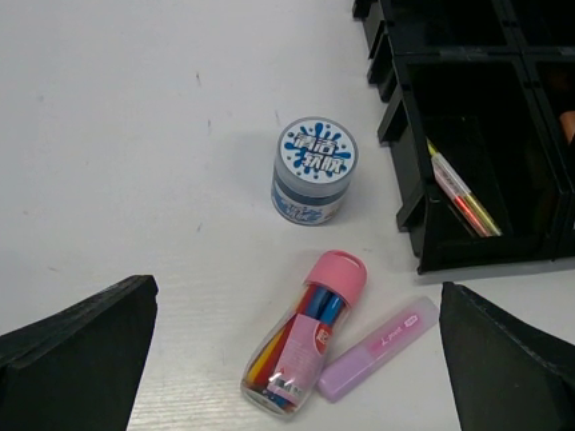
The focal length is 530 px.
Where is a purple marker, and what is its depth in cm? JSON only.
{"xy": [379, 350], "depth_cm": 40.4}
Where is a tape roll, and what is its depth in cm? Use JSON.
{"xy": [316, 172], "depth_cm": 39.7}
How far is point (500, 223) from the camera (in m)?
0.480
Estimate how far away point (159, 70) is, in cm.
50.2
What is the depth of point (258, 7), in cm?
55.1
